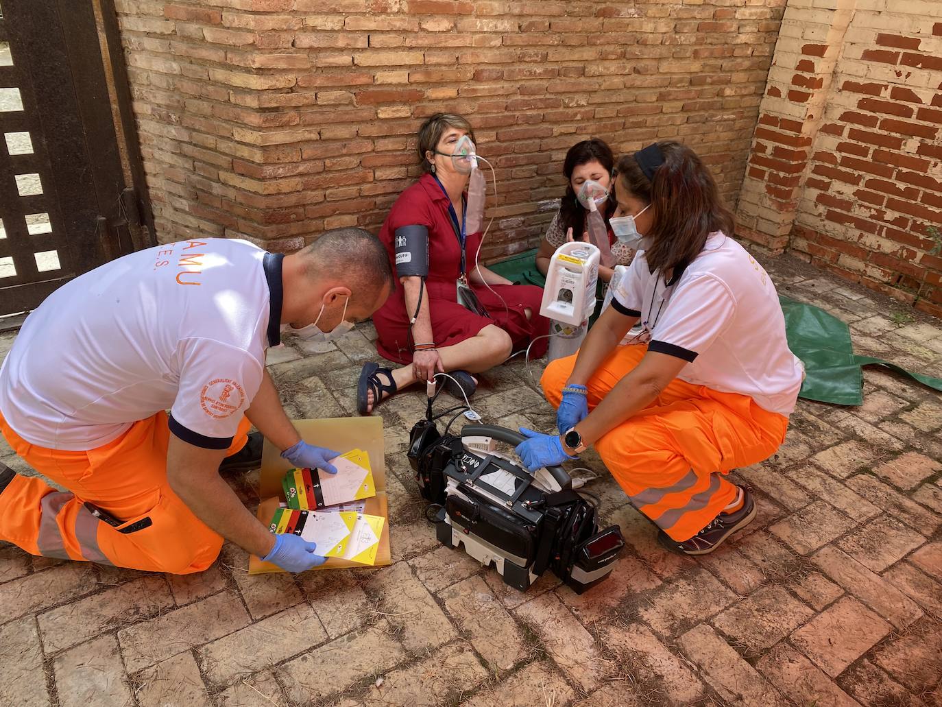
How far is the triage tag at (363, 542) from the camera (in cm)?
237.5
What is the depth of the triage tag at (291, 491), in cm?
251.0
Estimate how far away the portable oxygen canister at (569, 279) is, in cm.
319.5
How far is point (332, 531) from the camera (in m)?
2.377
